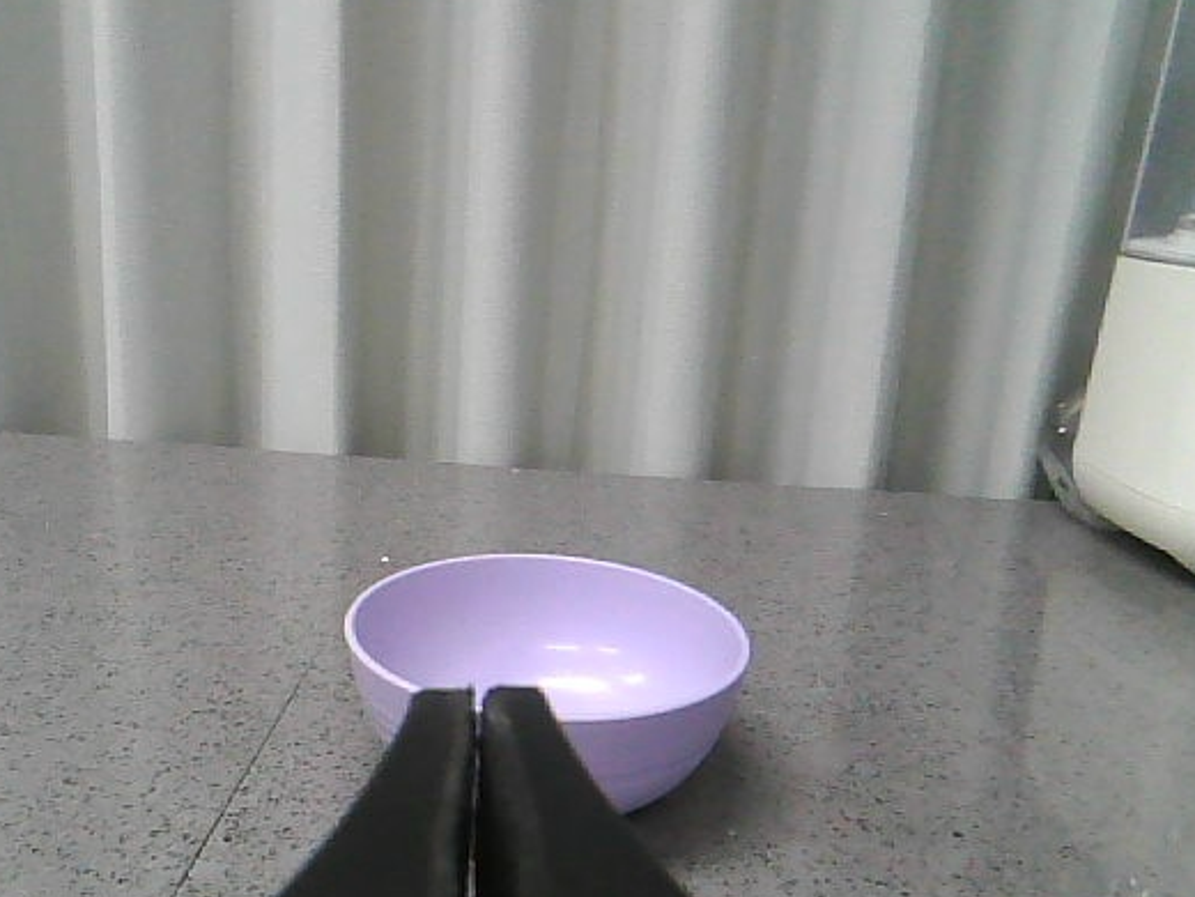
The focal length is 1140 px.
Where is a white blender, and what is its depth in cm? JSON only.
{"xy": [1150, 419], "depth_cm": 61.2}
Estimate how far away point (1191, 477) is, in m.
0.586
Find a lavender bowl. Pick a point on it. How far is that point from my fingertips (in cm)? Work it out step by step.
Where the fingertips would meet: pixel (481, 769), depth ≈ 12.0 cm
Lavender bowl: pixel (637, 661), depth ≈ 41.9 cm
Forward = object depth - fingertip depth = 41.9 - 12.0 = 29.9 cm
Right of the fingertips ≈ 5.8 cm
Down from the fingertips ≈ 3.5 cm
Distance = sqrt(forward^2 + right^2 + down^2) = sqrt(29.9^2 + 5.8^2 + 3.5^2) = 30.7 cm
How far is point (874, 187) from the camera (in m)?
0.722
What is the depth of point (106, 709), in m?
0.432
